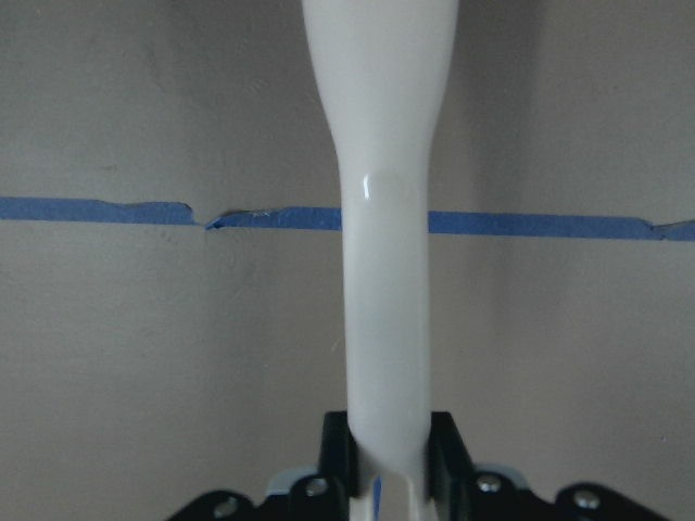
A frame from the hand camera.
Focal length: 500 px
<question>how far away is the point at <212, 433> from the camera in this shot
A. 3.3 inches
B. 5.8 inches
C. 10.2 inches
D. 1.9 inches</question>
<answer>C.</answer>
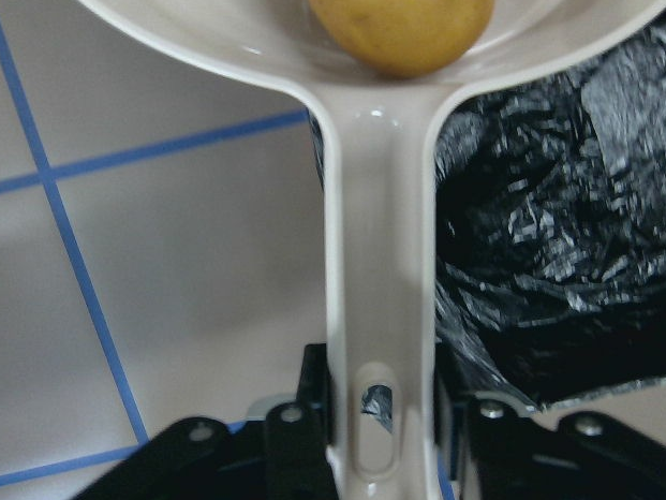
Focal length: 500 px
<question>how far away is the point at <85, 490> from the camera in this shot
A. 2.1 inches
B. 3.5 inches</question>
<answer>B.</answer>
